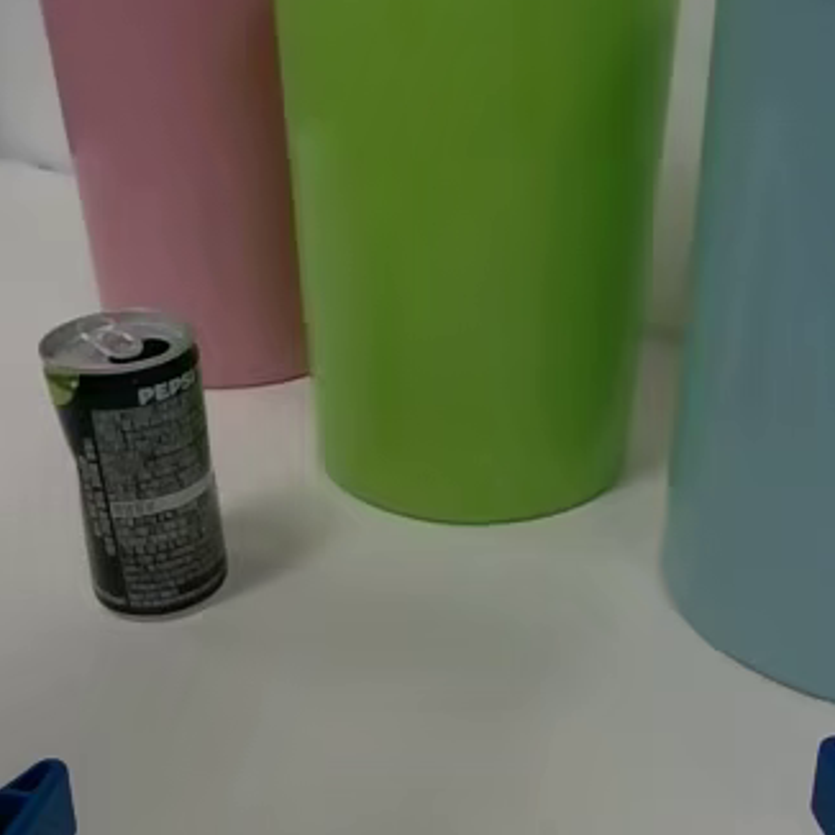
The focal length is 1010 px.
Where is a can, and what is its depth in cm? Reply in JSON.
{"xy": [137, 462], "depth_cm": 34.1}
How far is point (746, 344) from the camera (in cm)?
30.6
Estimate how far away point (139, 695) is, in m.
0.343
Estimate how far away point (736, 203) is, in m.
0.295
